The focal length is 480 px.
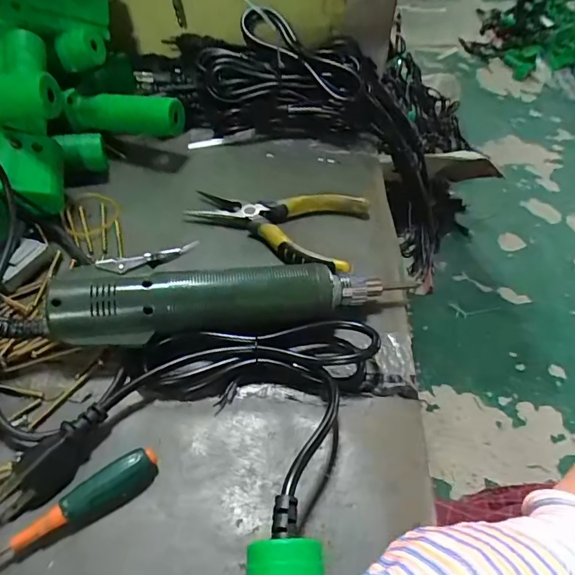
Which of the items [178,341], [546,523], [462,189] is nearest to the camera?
[546,523]

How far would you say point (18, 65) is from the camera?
1.304 ft

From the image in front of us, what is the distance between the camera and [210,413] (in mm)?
294

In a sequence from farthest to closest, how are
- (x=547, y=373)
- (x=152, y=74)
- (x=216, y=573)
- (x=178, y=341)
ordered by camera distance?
(x=547, y=373), (x=152, y=74), (x=178, y=341), (x=216, y=573)

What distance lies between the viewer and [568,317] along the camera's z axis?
4.422 feet

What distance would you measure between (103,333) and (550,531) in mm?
255

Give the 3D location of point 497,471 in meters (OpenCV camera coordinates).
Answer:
(0.468, 0.410, 1.061)

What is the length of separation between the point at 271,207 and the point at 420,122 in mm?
1349

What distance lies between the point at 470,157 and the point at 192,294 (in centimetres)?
125.3

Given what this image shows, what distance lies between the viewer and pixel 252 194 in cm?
42.1

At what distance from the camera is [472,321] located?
1312 mm

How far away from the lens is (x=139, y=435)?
0.284 m

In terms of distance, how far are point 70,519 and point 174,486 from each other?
0.054 meters

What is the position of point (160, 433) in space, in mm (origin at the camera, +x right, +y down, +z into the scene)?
(-76, 88, 285)

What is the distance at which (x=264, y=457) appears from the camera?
279mm

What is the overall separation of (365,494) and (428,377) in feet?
3.261

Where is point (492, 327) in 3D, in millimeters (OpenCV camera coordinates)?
(563, 110, 1307)

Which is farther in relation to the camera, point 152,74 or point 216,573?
point 152,74

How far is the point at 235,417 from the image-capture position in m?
0.294

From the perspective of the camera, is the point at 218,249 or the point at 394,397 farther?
the point at 218,249

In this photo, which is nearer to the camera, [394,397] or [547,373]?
[394,397]

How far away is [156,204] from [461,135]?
179.2cm

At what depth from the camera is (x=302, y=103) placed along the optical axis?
505 mm
